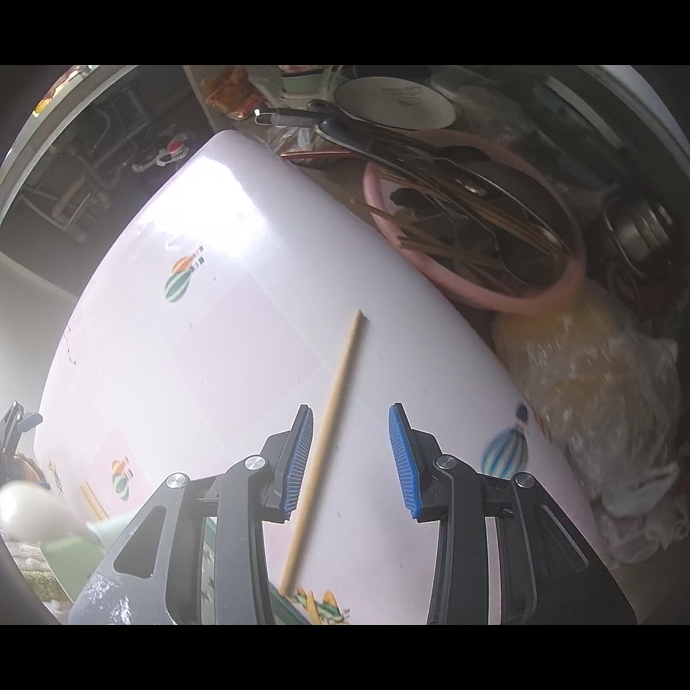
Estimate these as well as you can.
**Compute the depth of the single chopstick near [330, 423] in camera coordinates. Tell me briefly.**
16.0 centimeters, roughly.

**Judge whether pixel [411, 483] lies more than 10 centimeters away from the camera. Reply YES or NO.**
NO.

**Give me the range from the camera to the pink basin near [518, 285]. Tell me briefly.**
Maybe 23.8 centimeters.

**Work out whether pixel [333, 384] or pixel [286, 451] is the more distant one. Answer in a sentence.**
The farther one is pixel [333, 384].

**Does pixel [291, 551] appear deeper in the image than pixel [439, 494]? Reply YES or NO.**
YES.

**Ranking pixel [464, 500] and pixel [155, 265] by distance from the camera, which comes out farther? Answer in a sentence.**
Pixel [155, 265] sits farther back.

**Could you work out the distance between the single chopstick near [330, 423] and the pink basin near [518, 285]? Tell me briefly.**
Roughly 23.5 centimeters.

